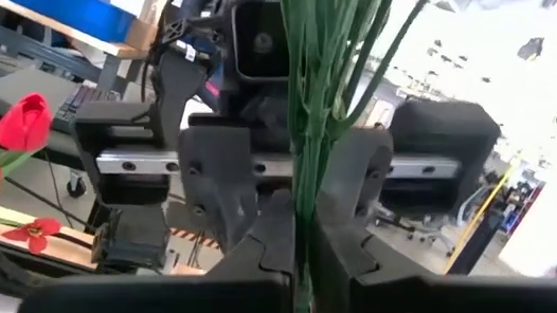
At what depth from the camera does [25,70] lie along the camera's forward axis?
106.7cm

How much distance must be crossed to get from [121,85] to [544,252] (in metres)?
4.693

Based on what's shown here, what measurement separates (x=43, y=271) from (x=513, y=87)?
14.836 ft

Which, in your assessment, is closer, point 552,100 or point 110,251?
point 110,251

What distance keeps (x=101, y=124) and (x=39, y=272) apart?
451 millimetres

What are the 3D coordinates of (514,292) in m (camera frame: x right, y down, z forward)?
(0.024, 0.014, 0.035)

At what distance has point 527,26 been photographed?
335.5 cm

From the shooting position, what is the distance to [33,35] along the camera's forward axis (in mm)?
2400

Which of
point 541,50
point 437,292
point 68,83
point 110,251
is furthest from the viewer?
point 541,50

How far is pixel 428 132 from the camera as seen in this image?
0.167m

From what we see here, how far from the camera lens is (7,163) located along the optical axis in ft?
0.823

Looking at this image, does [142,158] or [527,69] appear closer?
[142,158]

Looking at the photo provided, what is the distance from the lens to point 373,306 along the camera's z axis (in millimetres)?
51

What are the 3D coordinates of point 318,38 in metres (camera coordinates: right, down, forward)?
(0.010, -0.031, 0.089)

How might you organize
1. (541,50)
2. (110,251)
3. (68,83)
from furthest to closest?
(541,50)
(68,83)
(110,251)

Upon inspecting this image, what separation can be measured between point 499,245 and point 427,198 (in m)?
5.006

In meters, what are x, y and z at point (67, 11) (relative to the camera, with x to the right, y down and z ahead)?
(-1.093, -0.752, 1.693)

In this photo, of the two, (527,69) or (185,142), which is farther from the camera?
(527,69)

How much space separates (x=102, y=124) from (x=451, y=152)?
17.1cm

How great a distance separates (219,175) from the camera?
154 millimetres

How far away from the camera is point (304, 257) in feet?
0.306

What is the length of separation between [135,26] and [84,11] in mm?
386

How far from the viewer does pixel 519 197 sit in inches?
161.14
